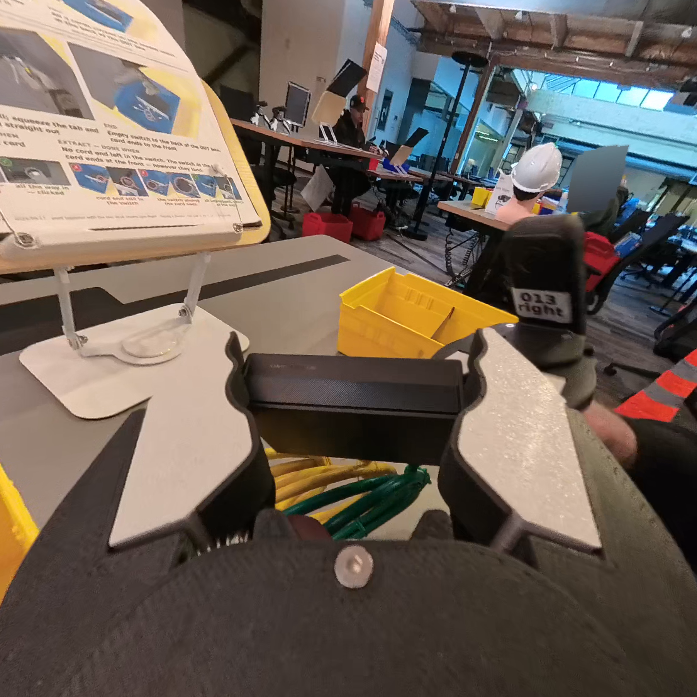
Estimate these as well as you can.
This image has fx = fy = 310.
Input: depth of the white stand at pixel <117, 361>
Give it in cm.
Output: 40.2 centimetres
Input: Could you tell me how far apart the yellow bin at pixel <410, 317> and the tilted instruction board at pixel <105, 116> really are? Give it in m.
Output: 0.511 metres
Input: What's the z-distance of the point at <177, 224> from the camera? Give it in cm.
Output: 34.7 centimetres
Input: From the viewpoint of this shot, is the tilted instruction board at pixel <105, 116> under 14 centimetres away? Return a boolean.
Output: false
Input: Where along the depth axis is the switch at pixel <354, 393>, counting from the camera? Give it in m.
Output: 0.113 metres
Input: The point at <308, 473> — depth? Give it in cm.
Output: 17.3 centimetres
